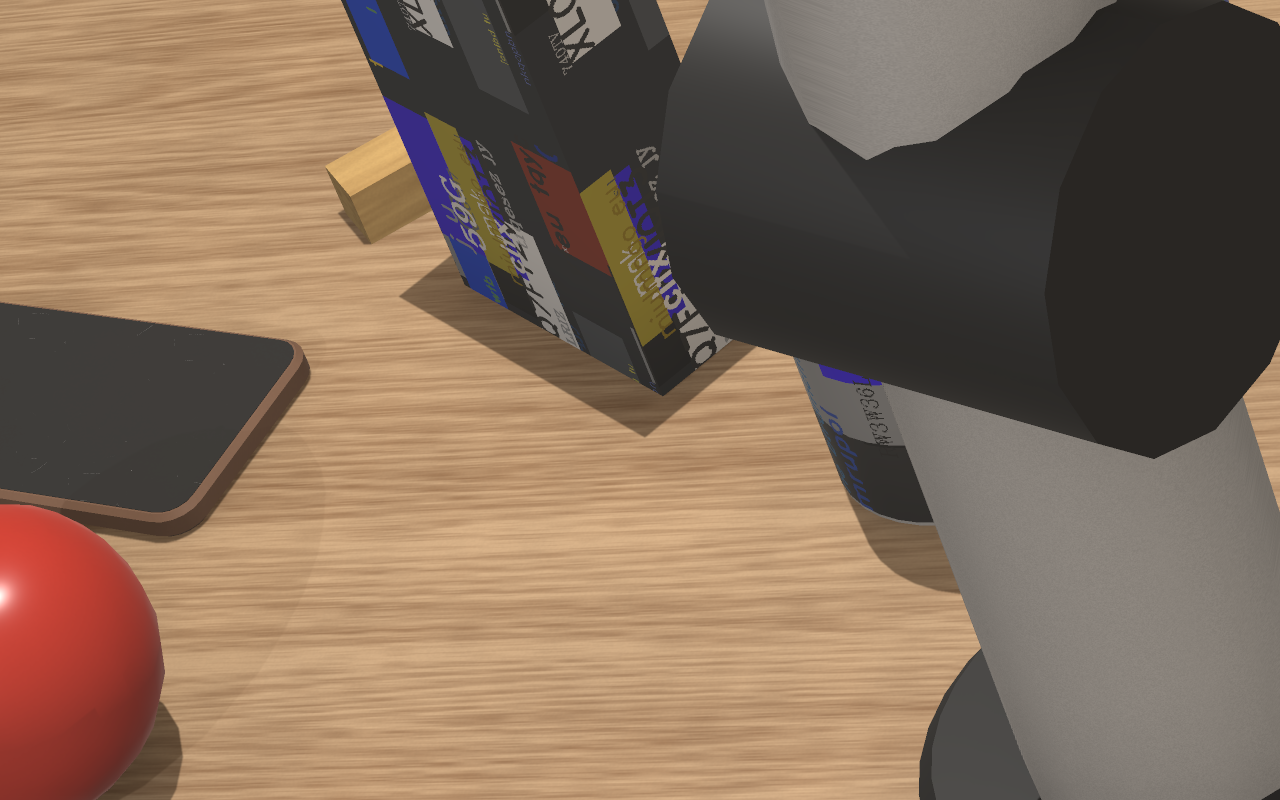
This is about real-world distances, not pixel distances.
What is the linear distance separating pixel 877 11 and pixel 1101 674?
0.172 m

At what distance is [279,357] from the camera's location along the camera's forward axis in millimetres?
1419

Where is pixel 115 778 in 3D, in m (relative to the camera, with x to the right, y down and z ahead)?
(-0.126, 0.091, 1.303)

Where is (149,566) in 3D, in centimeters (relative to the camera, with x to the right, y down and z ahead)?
(-12.5, 4.3, 138.4)

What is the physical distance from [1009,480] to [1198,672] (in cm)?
6.8

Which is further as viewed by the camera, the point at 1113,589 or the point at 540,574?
the point at 540,574

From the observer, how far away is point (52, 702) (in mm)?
1276

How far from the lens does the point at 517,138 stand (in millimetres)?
1337

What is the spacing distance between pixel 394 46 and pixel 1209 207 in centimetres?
35.6

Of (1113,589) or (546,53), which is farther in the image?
(546,53)

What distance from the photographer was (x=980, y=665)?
1209 millimetres

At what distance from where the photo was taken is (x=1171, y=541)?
1.104 metres

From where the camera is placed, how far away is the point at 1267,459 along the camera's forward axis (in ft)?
4.211

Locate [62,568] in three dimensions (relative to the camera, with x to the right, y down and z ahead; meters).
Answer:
(-0.137, 0.040, 1.287)

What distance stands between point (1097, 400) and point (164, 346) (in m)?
0.452

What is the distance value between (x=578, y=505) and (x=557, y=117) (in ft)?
0.332

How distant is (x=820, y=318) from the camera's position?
1.067 meters

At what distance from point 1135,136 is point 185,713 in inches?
15.39

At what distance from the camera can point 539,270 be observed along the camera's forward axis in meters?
1.382

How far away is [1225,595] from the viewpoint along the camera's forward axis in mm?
1118

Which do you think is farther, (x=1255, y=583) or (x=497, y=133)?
(x=497, y=133)
